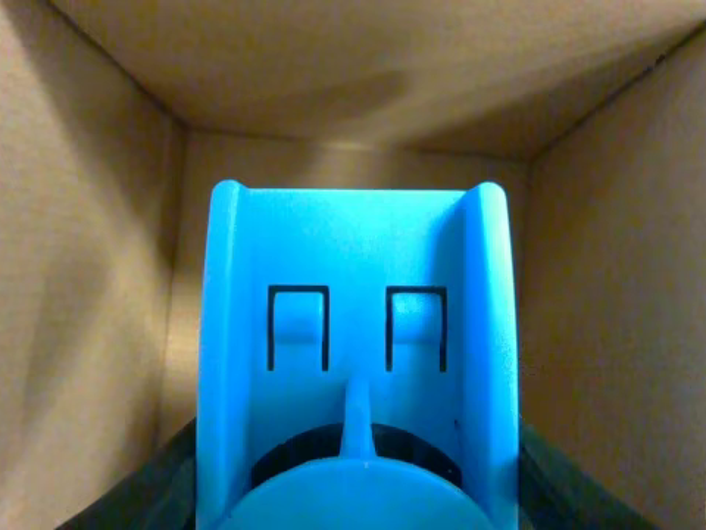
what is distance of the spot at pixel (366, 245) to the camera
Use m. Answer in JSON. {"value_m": 0.089}
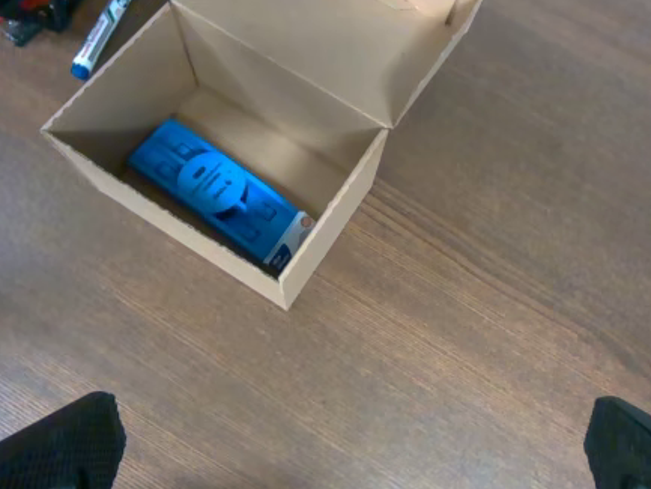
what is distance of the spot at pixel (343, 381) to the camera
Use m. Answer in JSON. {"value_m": 0.387}
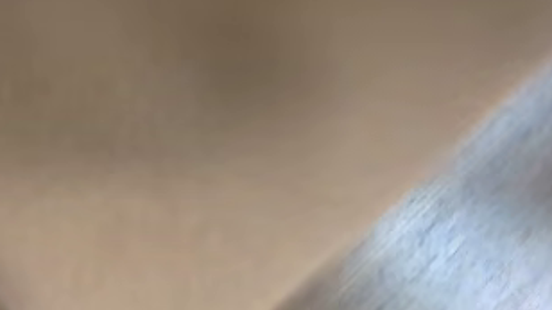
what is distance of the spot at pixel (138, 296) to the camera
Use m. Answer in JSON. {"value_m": 0.227}
